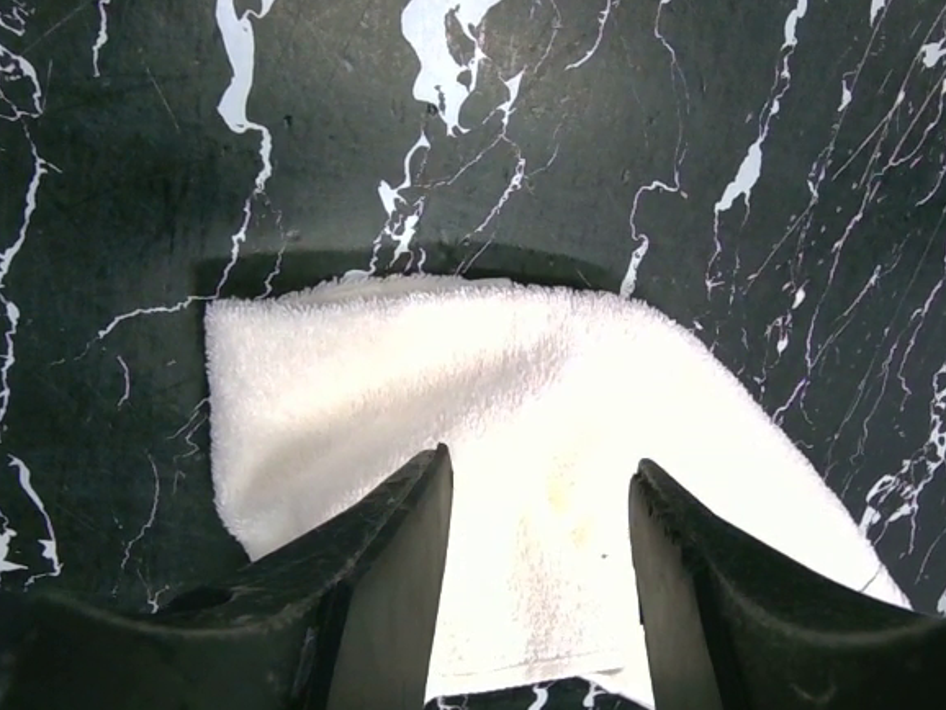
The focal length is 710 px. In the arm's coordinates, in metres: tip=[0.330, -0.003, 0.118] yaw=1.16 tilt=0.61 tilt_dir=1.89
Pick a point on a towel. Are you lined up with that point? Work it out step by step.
Towel: at (372, 368)
Where the gripper would land, going straight down: (420, 332)
Error right in the image: about -0.016 m
Error up in the image: about -0.009 m
Image right, in the arm's axes = (cos(yaw), sin(yaw)) = (cos(1.16), sin(1.16)) = (0.399, 0.917)
Image up, in the arm's axes = (-sin(yaw), cos(yaw)) = (-0.917, 0.399)
Move = error right * image right + error up * image up = -0.016 * (0.399, 0.917) + (-0.009) * (-0.917, 0.399) = (0.002, -0.018) m
Goal = tip + move = (0.330, -0.003) + (0.002, -0.018) = (0.332, -0.021) m
Length of the move = sqrt(0.002^2 + (-0.018)^2) = 0.018 m
Lined up (within 0.02 m)? 0.018 < 0.02, so yes
